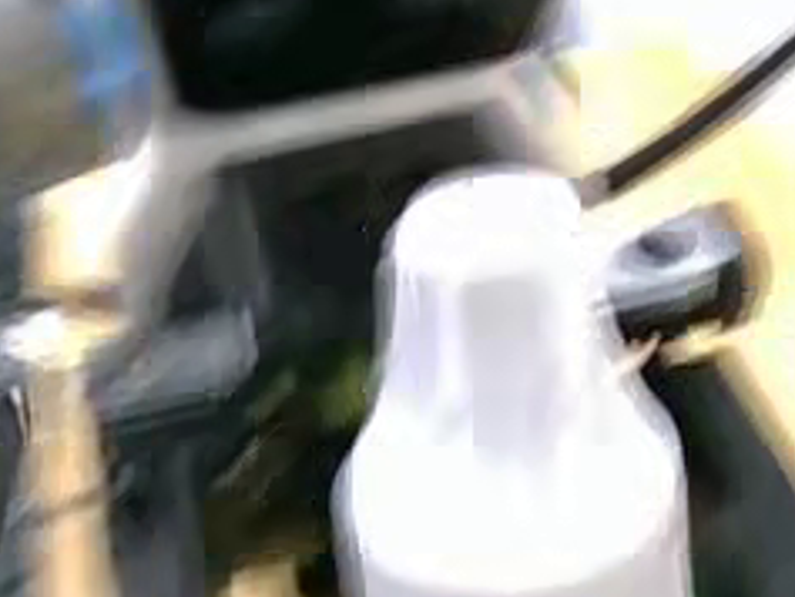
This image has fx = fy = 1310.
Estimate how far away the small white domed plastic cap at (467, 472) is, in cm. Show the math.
Real size ≈ 2.6 cm
Edges: (338, 482), (680, 457)
Size in the image = √((680 - 338)² + (482 - 457)²) = 343 px
Distance from the camera = focal length · real size / size in the image = 1310 · 2.6 / 343 = 9.9 cm
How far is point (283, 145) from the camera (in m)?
0.154
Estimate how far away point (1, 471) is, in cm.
9.7
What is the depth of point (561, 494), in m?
0.094
